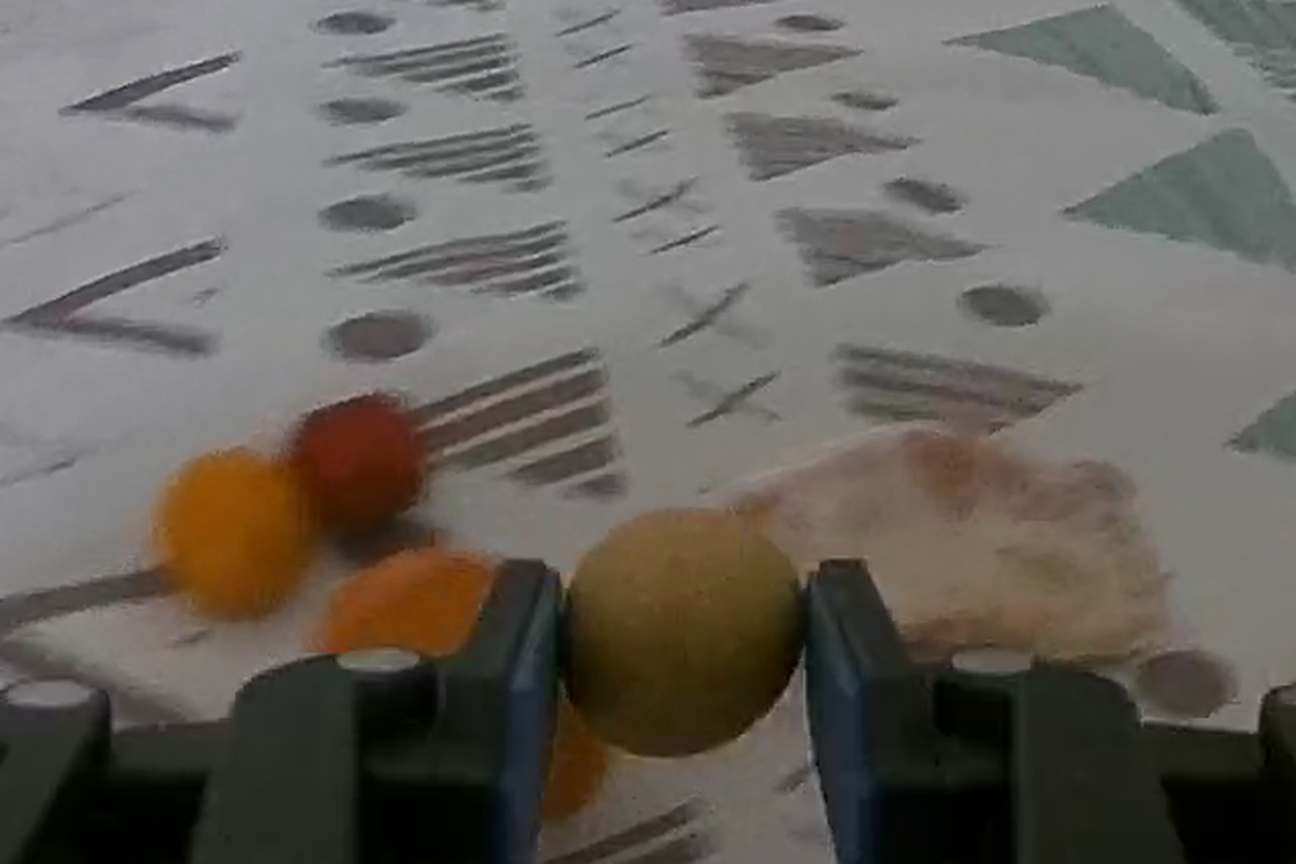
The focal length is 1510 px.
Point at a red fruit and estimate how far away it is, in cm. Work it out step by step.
Position in the image: (360, 461)
Endpoints: (304, 495), (422, 436)
Apparent size = sqrt((422 - 304)**2 + (495 - 436)**2) = 132 px
Actual size ~ 2.1 cm
Distance = focal length * actual size / apparent size = 1510 * 2.1 / 132 = 24.0 cm
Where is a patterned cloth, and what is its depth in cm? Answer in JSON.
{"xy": [501, 147], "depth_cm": 34.7}
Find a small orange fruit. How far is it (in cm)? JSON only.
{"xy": [234, 532], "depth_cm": 21.8}
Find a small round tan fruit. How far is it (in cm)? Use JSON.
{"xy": [682, 627], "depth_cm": 14.0}
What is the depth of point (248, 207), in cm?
31.2
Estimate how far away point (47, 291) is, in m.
0.280
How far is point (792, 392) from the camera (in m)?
0.283
